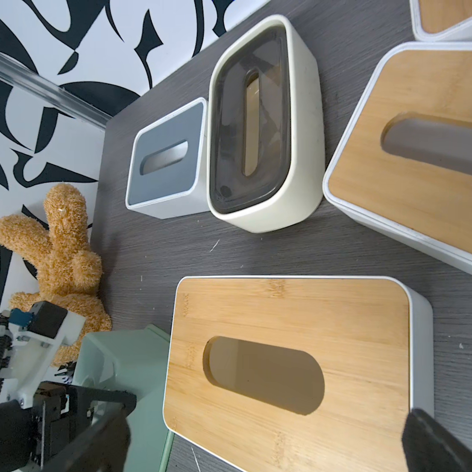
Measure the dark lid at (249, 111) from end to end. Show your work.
Physical size ≈ 18.0 cm
Edge pixels: (249, 41), (249, 206)
Apparent size = 206 - 41 = 165 px
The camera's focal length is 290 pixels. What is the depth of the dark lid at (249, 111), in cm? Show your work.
Distance = focal length * physical size / apparent size = 290 * 18.0 / 165 = 31.6 cm
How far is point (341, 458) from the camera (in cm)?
16.4
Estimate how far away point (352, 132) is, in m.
0.232
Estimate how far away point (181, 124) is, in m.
0.391
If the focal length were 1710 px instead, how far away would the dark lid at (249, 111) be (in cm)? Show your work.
Distance = focal length * physical size / apparent size = 1710 * 18.0 / 165 = 186.5 cm
